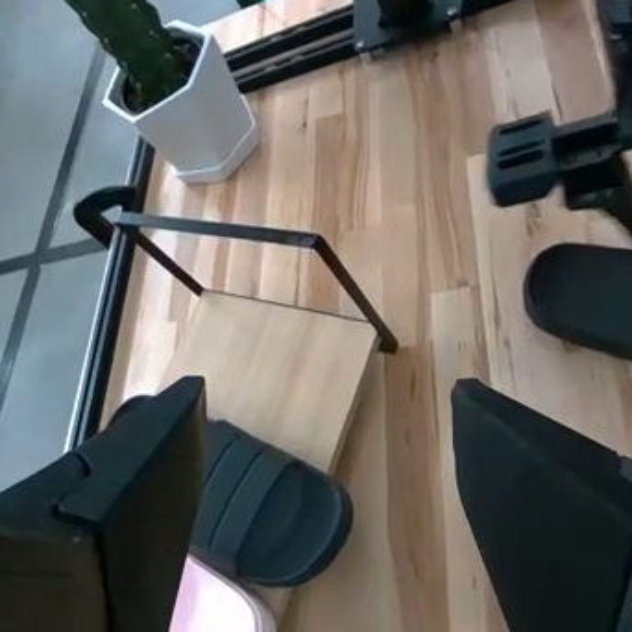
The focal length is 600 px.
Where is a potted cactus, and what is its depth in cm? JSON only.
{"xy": [174, 95], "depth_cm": 62.4}
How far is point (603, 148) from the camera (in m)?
0.28
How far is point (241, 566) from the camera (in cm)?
41.7
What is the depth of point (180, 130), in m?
0.66
